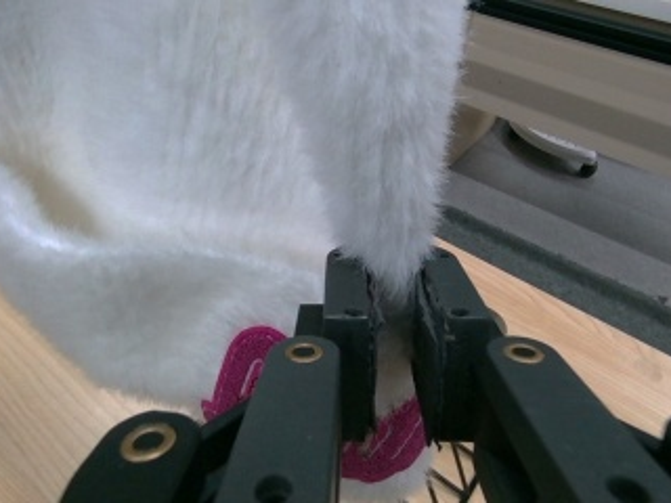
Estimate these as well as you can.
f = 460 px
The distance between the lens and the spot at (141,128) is 147 mm.
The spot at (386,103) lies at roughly 84 mm from the camera.
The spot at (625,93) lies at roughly 1128 mm from the camera.
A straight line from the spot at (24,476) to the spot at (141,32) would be 332 mm long.
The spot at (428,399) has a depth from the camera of 85 mm.
